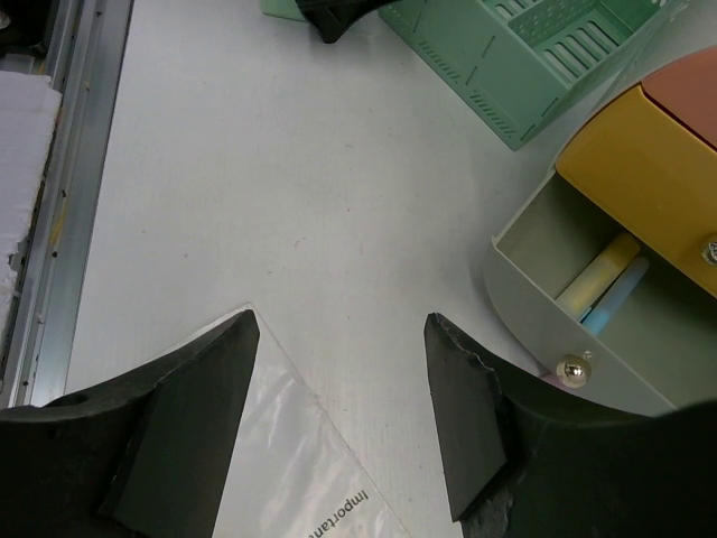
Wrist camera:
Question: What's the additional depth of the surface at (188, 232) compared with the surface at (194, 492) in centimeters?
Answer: about 25.0 centimetres

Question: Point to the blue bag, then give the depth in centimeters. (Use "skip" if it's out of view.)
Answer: skip

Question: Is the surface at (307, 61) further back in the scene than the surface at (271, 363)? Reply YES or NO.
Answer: YES

